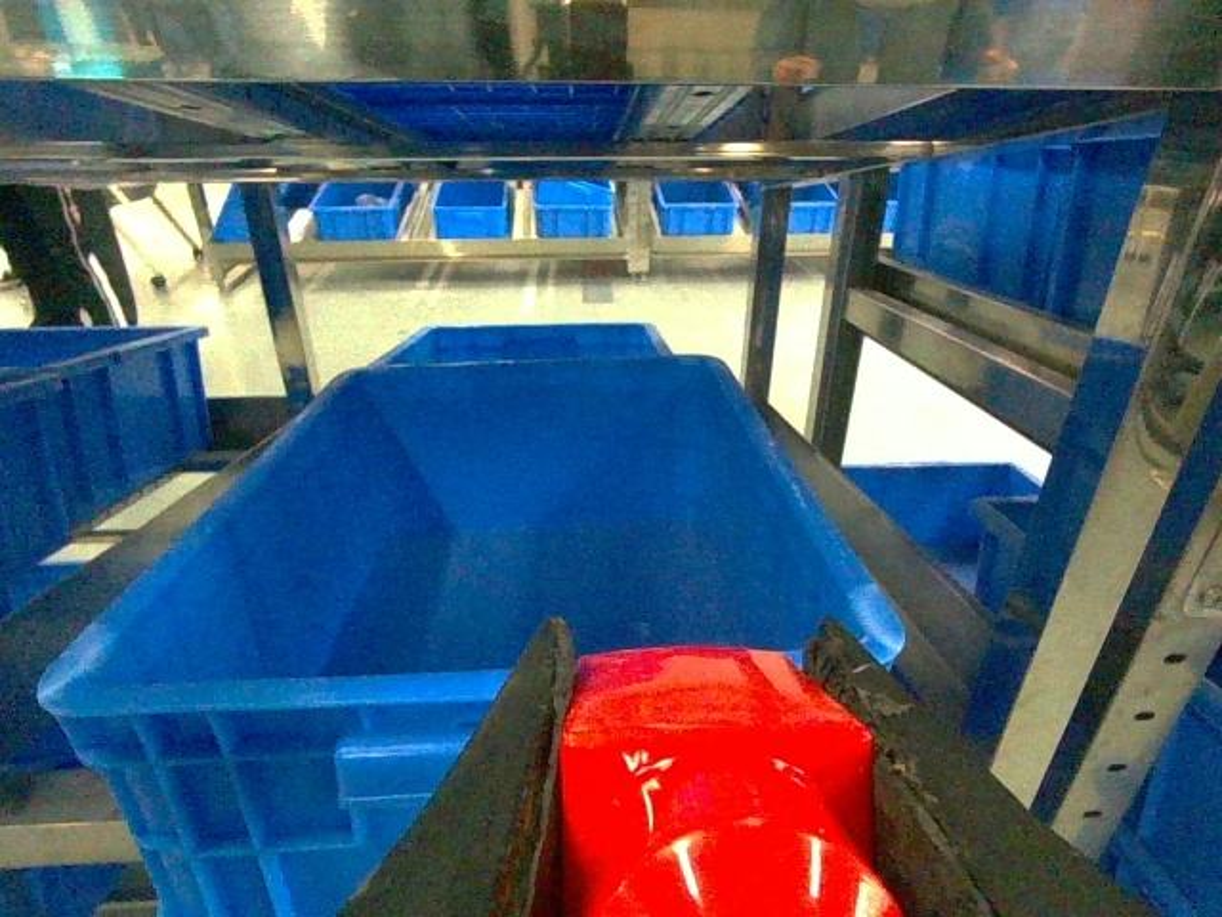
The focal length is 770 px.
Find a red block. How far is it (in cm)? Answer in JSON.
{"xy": [716, 763], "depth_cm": 7.1}
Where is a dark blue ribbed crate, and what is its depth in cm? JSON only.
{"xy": [478, 518], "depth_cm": 71.7}
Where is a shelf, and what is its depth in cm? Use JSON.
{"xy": [1146, 633], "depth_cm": 44.5}
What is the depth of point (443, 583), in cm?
64.3
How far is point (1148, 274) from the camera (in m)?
0.323
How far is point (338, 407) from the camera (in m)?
0.597
